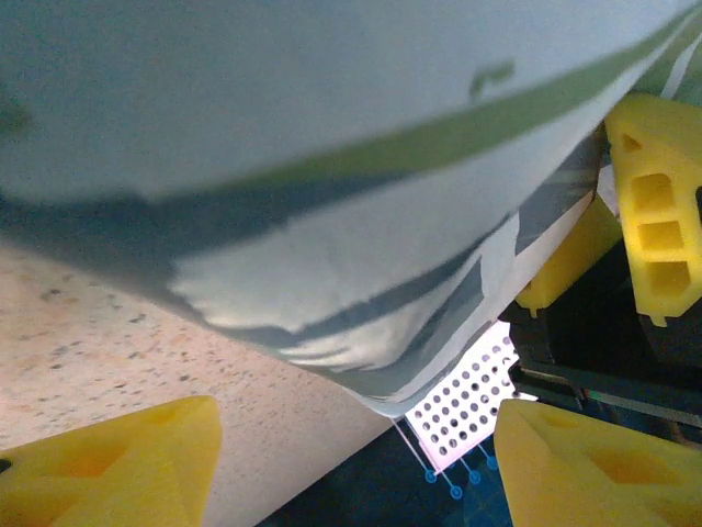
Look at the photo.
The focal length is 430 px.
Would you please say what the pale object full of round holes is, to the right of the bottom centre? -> A perforated basket or panel
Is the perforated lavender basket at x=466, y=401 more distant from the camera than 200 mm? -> yes
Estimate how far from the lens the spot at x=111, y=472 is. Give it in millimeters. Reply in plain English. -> Somewhere near 62 mm.
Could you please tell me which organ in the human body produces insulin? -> The pancreas
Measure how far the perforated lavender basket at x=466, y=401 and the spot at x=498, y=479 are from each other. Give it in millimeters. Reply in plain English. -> approx 294 mm
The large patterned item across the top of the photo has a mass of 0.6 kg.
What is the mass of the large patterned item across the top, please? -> 0.6 kg
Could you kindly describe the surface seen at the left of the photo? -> A beige, speckled worktop
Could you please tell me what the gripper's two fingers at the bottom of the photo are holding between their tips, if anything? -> Nothing between the tips
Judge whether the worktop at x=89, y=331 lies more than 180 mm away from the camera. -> no
